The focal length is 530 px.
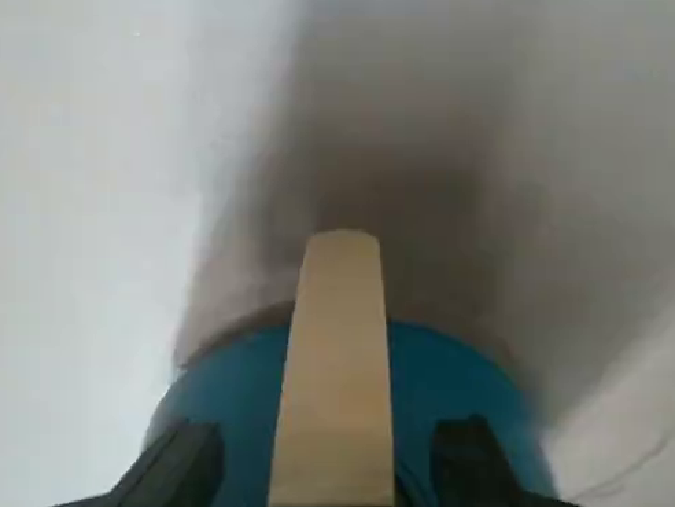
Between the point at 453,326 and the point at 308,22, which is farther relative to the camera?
the point at 453,326

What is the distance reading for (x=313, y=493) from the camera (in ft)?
0.449

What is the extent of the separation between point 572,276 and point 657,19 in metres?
0.119

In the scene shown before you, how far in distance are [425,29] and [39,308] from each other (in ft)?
0.768

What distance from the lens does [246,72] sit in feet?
0.686

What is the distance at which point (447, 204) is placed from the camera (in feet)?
0.781

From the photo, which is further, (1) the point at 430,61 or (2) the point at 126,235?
(2) the point at 126,235

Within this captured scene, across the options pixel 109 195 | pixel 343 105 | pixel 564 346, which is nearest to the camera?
pixel 343 105

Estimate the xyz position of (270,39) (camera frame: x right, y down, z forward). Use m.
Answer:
(-0.025, -0.080, 0.202)

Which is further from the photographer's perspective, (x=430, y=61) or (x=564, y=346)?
(x=564, y=346)

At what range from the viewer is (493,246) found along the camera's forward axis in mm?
250

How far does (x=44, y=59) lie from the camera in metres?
0.209

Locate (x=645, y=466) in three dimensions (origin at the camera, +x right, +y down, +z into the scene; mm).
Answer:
(209, 145, 346)

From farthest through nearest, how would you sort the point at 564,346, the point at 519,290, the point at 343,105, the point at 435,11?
1. the point at 564,346
2. the point at 519,290
3. the point at 343,105
4. the point at 435,11

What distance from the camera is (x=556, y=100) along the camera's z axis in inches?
8.27

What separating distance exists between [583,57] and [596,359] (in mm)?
170

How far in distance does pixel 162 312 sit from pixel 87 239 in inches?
2.05

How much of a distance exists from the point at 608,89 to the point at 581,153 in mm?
27

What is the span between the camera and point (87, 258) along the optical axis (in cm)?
26.2

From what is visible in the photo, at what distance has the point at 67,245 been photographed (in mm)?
258

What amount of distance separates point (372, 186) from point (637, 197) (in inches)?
4.71

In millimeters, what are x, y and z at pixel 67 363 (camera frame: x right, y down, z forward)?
(-151, 62, 303)

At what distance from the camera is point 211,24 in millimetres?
199
